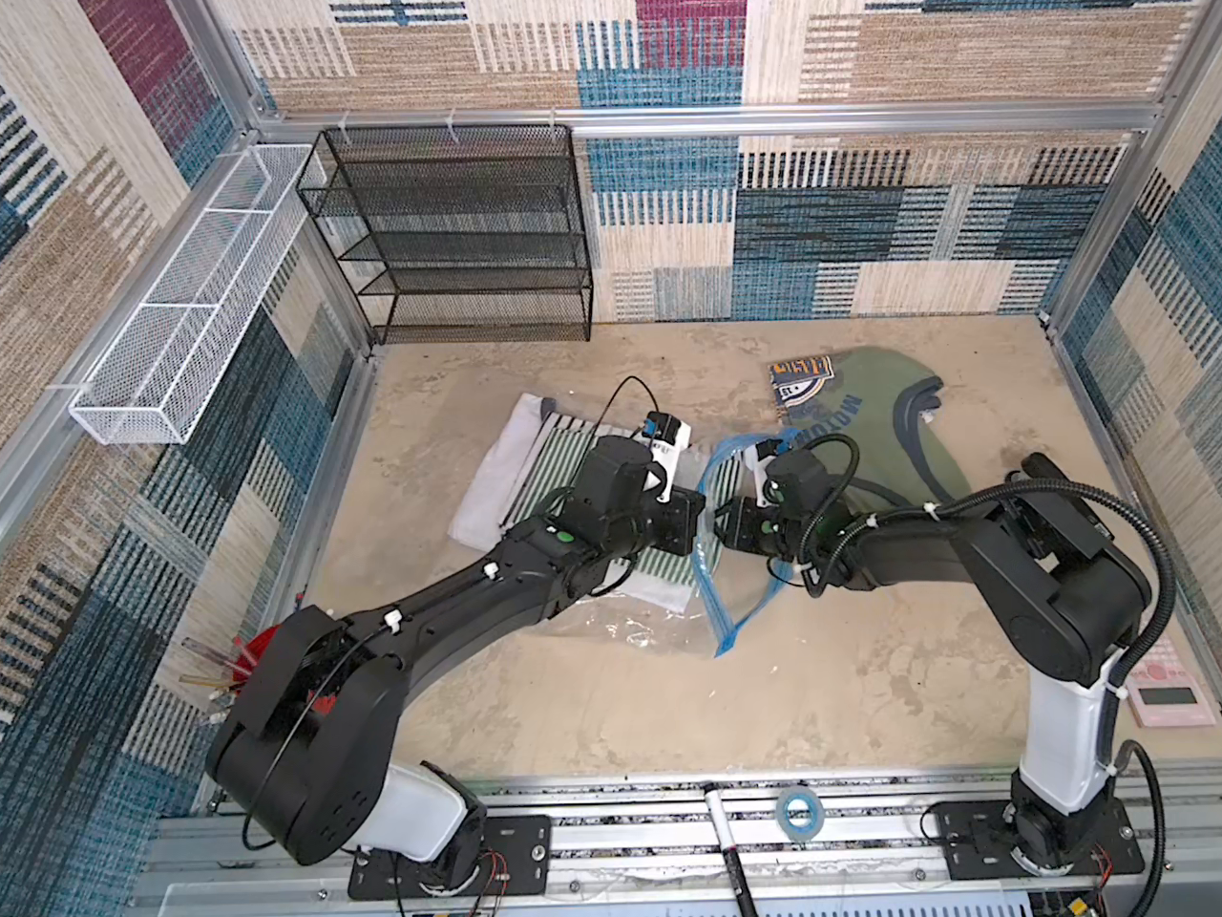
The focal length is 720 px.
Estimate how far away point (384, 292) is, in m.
1.19
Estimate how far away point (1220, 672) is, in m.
0.91
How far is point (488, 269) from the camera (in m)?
1.17
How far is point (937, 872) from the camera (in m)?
0.74
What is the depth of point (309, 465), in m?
1.11
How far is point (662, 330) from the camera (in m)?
1.24
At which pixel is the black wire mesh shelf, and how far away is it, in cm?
(432, 227), 111.6 cm
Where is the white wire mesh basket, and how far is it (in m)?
(161, 369), 0.725 m
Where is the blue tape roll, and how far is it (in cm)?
(787, 798), 77.6 cm
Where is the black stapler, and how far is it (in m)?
(1036, 470), 0.984 m
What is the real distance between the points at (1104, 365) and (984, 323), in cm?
19.6
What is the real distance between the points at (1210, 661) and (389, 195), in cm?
127.6
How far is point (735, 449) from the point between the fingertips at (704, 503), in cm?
8.0
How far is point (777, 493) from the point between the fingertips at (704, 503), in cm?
10.3
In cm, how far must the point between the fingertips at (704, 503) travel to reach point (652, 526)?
13.2
